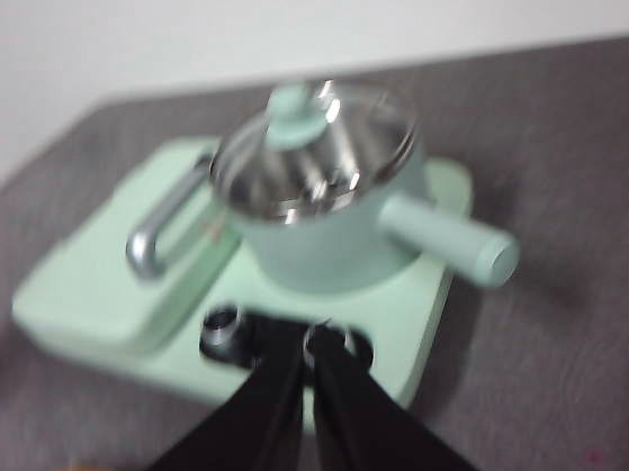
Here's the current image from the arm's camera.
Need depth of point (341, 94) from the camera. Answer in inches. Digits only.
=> 15.4
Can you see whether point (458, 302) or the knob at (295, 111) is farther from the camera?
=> point (458, 302)
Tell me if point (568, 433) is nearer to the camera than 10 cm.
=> no
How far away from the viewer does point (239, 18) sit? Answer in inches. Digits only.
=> 31.5
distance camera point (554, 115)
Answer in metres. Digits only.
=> 0.536
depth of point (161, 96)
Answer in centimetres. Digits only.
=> 95.6
